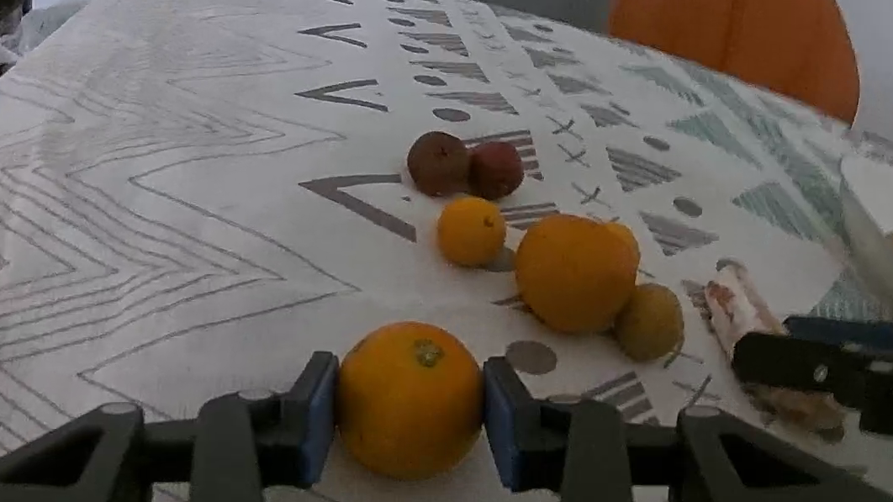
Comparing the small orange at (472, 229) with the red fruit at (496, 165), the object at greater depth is the red fruit.
